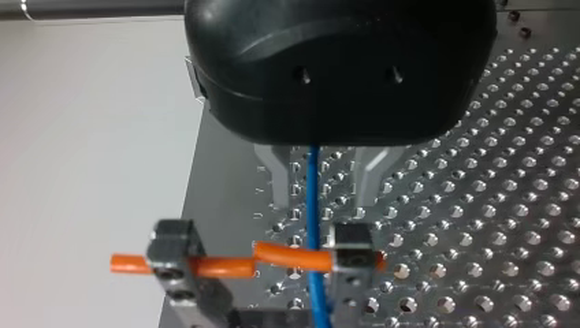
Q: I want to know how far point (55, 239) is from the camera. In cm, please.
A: 26
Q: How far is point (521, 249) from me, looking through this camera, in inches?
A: 10
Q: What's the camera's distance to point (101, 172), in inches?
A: 12
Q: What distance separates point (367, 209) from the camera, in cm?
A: 26
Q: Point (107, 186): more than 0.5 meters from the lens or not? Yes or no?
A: No.
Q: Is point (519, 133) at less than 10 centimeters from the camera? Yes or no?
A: No.
